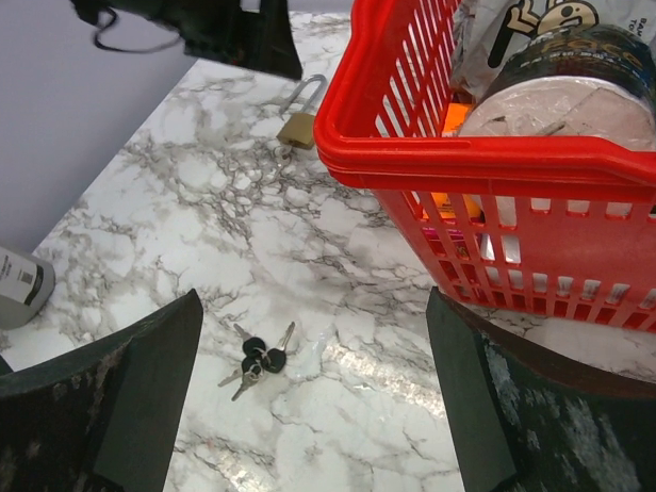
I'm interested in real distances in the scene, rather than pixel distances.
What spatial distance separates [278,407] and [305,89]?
1.449 ft

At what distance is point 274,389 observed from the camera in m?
0.400

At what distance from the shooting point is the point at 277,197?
0.526 m

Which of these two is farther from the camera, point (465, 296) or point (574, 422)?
point (465, 296)

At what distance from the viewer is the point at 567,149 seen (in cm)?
14.4

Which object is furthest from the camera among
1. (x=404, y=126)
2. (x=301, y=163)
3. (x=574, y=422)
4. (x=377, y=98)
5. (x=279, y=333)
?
(x=301, y=163)

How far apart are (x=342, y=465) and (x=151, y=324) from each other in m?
0.290

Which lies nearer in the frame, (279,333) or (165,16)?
(165,16)

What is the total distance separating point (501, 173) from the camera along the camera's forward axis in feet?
0.522

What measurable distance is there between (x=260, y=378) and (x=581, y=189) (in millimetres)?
339

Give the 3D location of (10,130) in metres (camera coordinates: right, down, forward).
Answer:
(-0.467, -0.170, 0.610)

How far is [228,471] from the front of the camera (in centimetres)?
37.6

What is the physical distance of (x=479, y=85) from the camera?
1.051 feet

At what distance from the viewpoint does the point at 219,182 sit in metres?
0.577

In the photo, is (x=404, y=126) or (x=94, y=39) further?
(x=94, y=39)

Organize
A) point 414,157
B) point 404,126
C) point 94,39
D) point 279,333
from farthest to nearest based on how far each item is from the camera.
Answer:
point 94,39, point 279,333, point 404,126, point 414,157

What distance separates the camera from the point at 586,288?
26.7cm

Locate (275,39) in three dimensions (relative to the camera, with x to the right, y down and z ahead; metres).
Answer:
(-0.049, -0.192, 0.388)

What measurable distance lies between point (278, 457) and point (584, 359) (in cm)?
26.8

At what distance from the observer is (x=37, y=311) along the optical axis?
576mm

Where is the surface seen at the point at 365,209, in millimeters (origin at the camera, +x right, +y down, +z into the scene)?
(42, -41, 470)

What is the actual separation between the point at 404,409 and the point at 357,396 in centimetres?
4.3

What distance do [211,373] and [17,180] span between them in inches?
18.54
